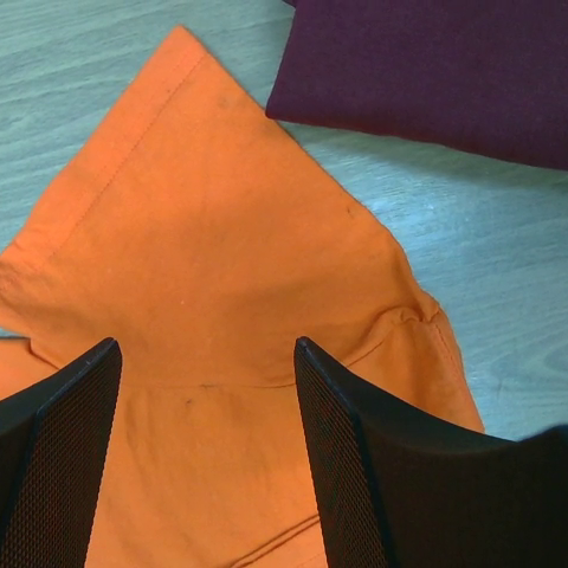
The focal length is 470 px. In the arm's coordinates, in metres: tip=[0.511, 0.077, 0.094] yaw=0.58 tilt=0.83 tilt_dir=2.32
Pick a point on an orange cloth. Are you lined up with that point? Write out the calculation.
Orange cloth: pixel (192, 239)
Going straight down, the gripper lands at: (238, 319)
Offset right in the image ≈ -0.022 m
Offset up in the image ≈ 0.038 m
Image right, in the arm's axes = (cos(yaw), sin(yaw)) = (cos(0.58), sin(0.58)) = (0.836, 0.548)
Image up, in the arm's axes = (-sin(yaw), cos(yaw)) = (-0.548, 0.836)
Move = offset right × image right + offset up × image up = -0.022 × (0.836, 0.548) + 0.038 × (-0.548, 0.836) = (-0.039, 0.020) m
New position = tip + move = (0.511, 0.077) + (-0.039, 0.020) = (0.472, 0.097) m
Length of the move = √((-0.039)² + 0.020²) = 0.044 m
Lined up (within 0.02 m)? 0.044 ≥ 0.02, so no
